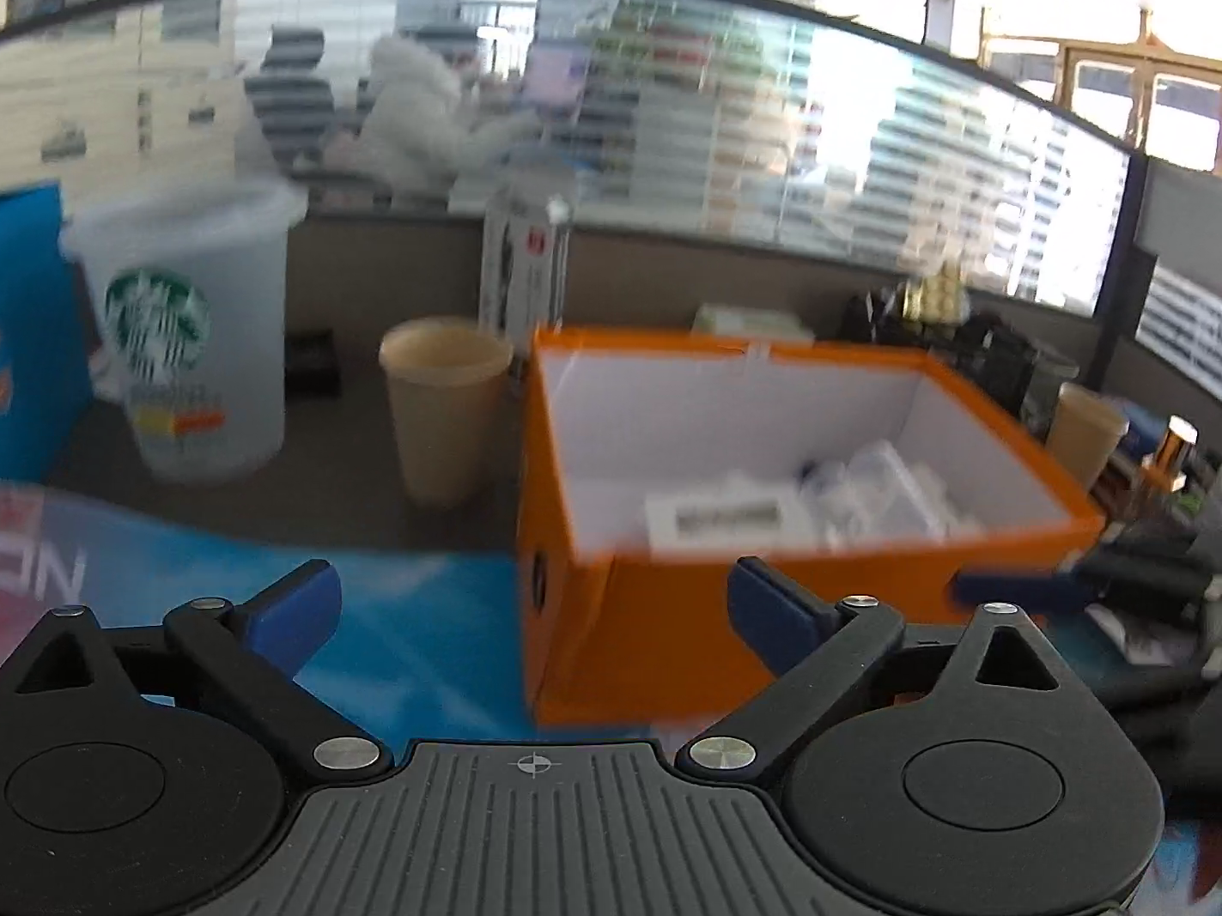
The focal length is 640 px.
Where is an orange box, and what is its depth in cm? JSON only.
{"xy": [707, 625], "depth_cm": 21.9}
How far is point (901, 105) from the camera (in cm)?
45.4
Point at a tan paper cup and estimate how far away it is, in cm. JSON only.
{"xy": [445, 410], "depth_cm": 34.6}
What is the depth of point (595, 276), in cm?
52.6
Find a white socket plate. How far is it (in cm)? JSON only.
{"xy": [724, 518], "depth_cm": 32.1}
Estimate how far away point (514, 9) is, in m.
0.429
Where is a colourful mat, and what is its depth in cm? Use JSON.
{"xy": [106, 591], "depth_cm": 27.4}
